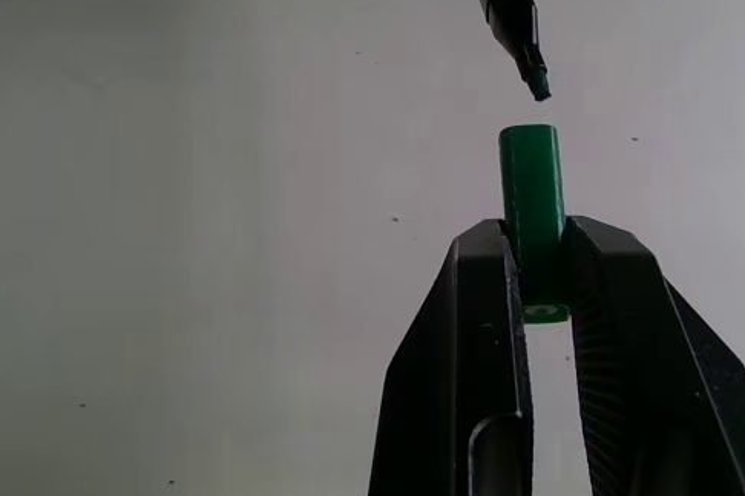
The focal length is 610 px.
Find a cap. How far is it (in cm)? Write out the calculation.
Location: (531, 204)
Edges: (527, 126), (544, 321)
Apparent size = sqrt((544 - 527)**2 + (321 - 126)**2) = 196 px
True size ~ 3.3 cm
Distance from the camera = focal length * true size / apparent size = 610 * 3.3 / 196 = 10.3 cm
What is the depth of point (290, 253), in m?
0.170
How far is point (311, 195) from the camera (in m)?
0.179
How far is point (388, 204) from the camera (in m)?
0.182
